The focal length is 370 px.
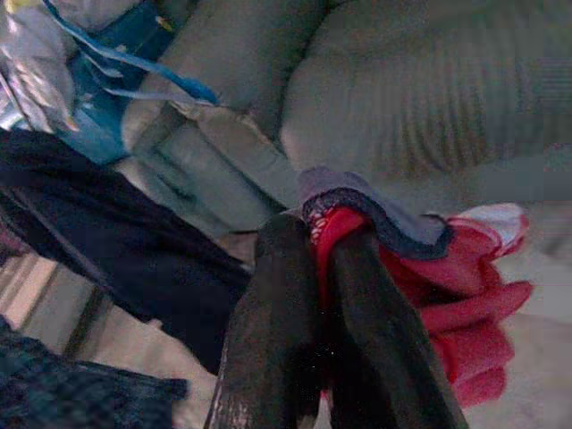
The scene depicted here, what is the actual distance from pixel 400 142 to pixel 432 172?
8.7 centimetres

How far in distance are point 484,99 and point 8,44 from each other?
2.955ft

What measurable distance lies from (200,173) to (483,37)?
0.650 metres

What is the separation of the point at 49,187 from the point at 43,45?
2.132 feet

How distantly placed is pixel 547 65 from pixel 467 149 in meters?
0.142

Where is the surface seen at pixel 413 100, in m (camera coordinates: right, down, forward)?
(0.181, -0.166, 0.532)

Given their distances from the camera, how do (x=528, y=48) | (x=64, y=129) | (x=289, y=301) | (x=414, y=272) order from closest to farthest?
(x=289, y=301) → (x=414, y=272) → (x=528, y=48) → (x=64, y=129)

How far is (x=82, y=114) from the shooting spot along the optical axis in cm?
83.4

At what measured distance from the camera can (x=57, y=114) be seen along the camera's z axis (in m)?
0.830

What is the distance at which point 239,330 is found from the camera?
60 mm

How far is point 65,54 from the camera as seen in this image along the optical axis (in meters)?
0.776

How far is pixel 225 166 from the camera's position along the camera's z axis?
86.2cm

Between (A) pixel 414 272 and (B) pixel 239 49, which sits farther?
(B) pixel 239 49

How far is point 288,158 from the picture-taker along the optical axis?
70.2cm

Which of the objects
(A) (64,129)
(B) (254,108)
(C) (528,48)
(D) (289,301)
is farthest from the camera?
(A) (64,129)

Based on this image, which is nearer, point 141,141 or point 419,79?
point 419,79

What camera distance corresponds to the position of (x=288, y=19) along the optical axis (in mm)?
779

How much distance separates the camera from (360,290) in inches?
2.48

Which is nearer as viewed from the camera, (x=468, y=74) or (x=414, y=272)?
(x=414, y=272)

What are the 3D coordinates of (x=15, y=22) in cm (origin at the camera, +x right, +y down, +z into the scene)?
(-55.4, -38.4, 72.7)

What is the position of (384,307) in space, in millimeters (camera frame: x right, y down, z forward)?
(16, 16, 61)

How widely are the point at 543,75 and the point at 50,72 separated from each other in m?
0.883

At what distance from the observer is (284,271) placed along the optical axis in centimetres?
6.6
